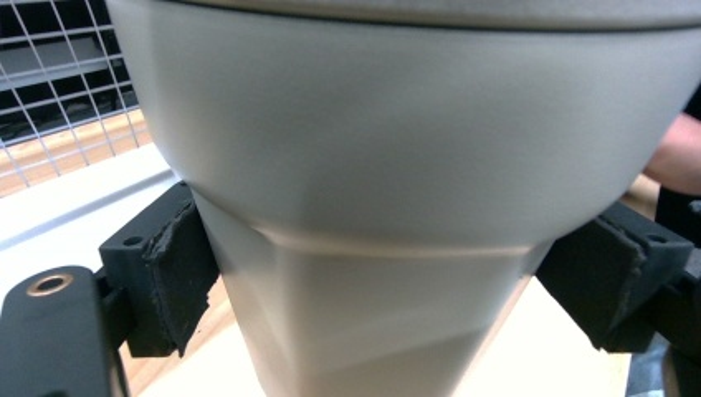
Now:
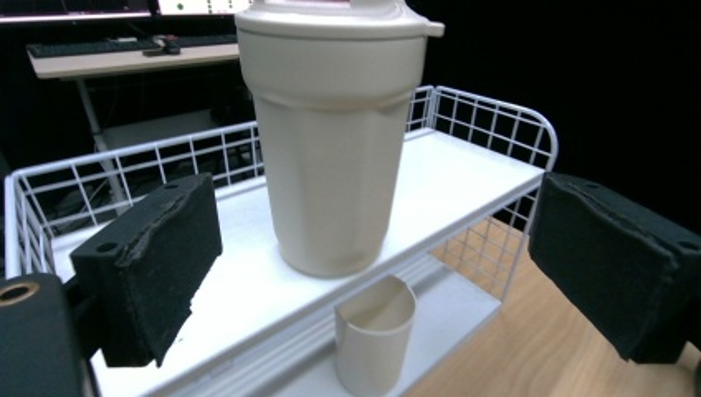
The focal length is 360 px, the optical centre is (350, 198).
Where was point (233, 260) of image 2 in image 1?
out of view
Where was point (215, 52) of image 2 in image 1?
out of view
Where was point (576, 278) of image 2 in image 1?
on the gripper
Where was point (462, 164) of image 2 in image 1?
out of view
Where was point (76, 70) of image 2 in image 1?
out of view
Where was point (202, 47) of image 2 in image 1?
out of view
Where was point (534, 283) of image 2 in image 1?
hidden
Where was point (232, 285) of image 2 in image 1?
out of view
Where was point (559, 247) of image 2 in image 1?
on the gripper
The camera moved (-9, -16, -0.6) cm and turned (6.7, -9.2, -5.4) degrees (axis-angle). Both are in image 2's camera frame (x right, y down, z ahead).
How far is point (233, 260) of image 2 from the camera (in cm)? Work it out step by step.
Same point in image 1: out of view, so can't triangulate
Depth by eye ≈ 22.8 cm
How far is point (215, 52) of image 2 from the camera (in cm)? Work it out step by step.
Same point in image 1: out of view, so can't triangulate
Depth by eye ≈ 147.9 cm
